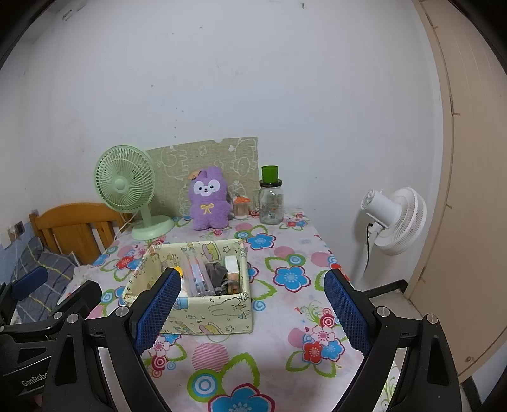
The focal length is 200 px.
Query: Test: the purple plush animal width greater than 270 millimetres?
Result: No.
Query: From this vantage point, how far off is the purple plush animal? Roughly is fine. Reply in plain English.
Result: Somewhere near 625 millimetres.
Query: Work out which of the white floor fan and the pale yellow cartoon-print box is closer to the camera. Reply in plain English.
Result: I'd say the pale yellow cartoon-print box.
